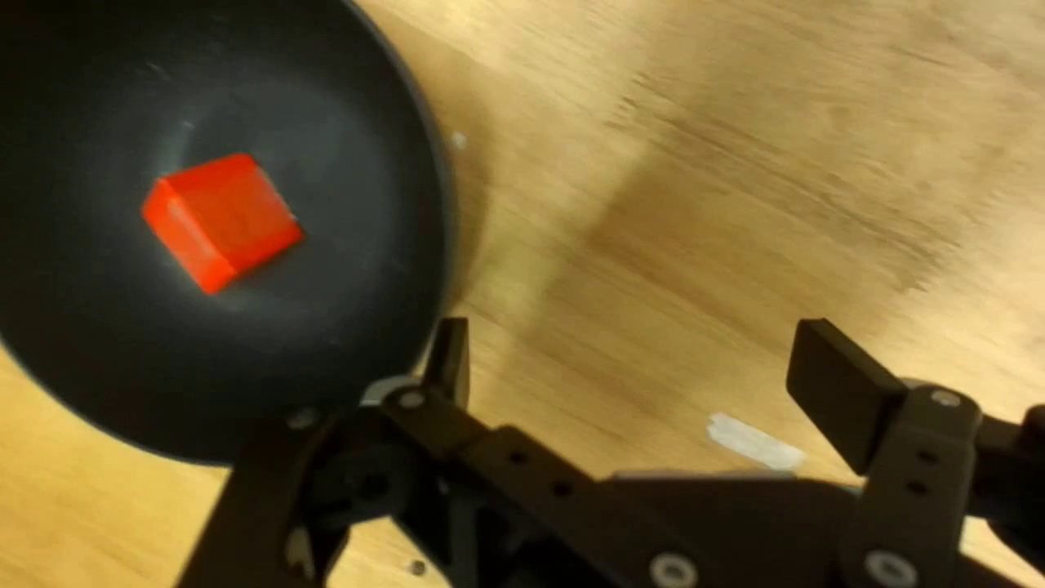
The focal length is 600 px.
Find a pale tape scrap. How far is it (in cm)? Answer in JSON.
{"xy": [755, 442], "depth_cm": 25.0}
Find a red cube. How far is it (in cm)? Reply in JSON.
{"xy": [224, 216], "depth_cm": 22.0}
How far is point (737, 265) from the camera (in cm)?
23.1
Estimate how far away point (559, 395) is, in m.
0.257
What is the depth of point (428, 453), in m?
0.098
